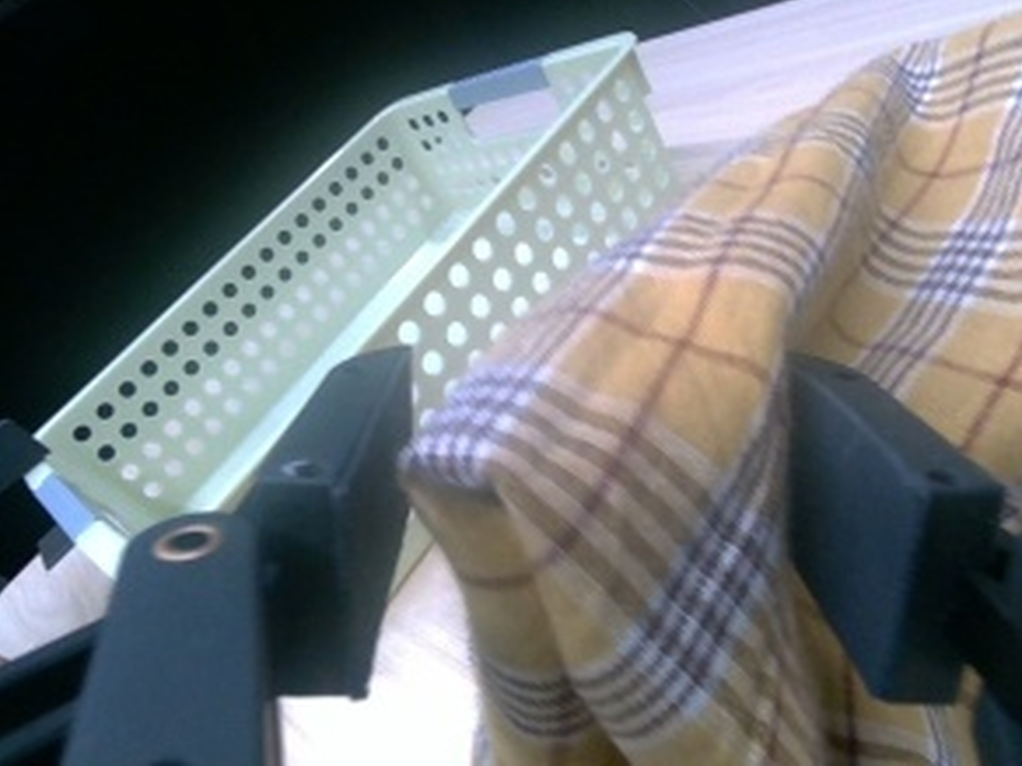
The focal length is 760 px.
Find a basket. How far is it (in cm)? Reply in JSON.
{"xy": [376, 215], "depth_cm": 48.2}
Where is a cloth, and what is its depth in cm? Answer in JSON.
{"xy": [971, 232], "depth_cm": 13.4}
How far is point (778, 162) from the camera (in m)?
0.114
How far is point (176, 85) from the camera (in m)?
1.042
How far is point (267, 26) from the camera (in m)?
1.135
